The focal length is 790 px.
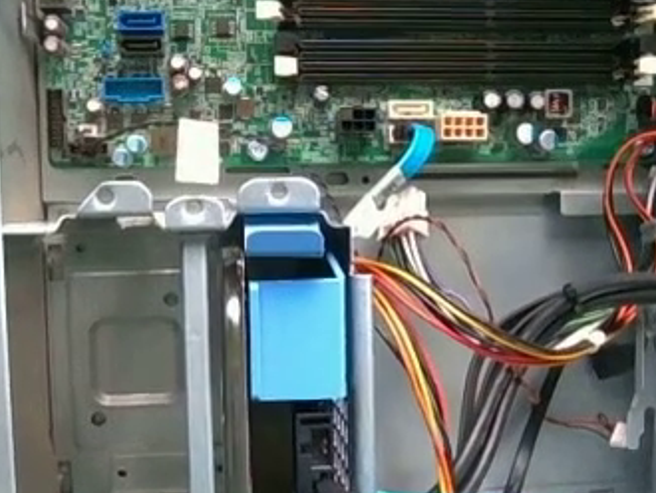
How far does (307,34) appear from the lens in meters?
0.310

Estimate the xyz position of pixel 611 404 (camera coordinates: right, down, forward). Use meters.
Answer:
(0.126, 0.071, 0.355)

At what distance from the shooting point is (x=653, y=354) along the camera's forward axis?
294 millimetres

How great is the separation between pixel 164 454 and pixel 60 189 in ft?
0.383

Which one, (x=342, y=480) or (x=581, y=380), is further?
(x=581, y=380)

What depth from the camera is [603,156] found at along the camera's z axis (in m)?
0.333

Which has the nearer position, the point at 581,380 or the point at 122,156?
the point at 122,156

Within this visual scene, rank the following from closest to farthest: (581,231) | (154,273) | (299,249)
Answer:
(299,249) < (154,273) < (581,231)

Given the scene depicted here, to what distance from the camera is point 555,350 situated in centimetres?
27.2

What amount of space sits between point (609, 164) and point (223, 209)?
21.7 cm

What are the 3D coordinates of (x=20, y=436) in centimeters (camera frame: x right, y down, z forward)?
(-10.4, 6.5, 26.1)

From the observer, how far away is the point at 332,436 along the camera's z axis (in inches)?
7.05

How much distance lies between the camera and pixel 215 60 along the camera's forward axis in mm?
308

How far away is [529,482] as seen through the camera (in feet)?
1.149

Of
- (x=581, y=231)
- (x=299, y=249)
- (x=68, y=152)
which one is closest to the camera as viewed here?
(x=299, y=249)

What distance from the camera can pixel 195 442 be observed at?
0.571 feet

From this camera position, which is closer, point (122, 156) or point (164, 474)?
point (122, 156)

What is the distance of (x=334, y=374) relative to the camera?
173 mm

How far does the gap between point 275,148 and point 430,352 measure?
107 millimetres

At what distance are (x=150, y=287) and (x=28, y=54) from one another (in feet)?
0.334

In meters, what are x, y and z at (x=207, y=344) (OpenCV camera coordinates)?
(-0.027, 0.022, 0.174)

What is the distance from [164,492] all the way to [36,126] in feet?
0.514

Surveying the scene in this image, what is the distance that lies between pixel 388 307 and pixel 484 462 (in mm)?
65
